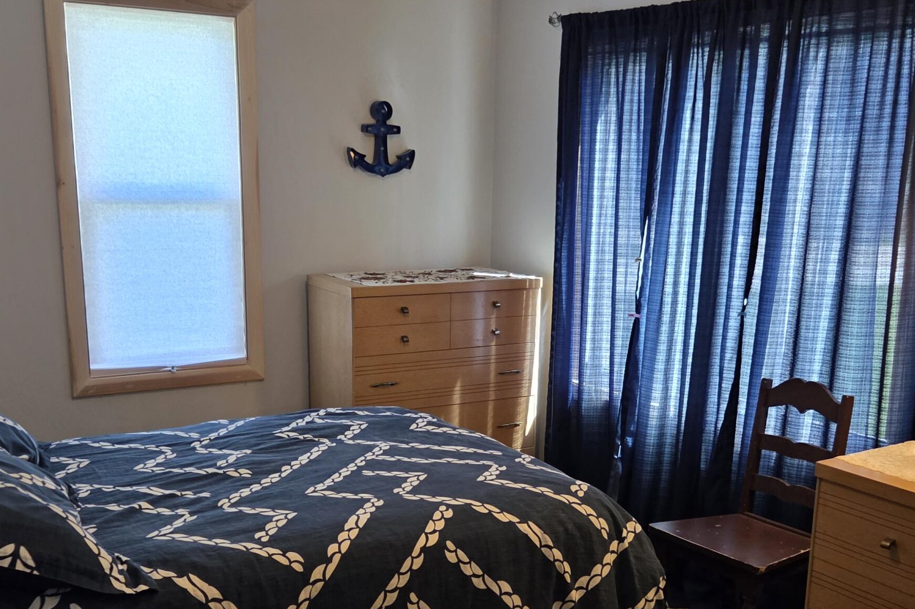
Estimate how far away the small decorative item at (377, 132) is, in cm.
441.6
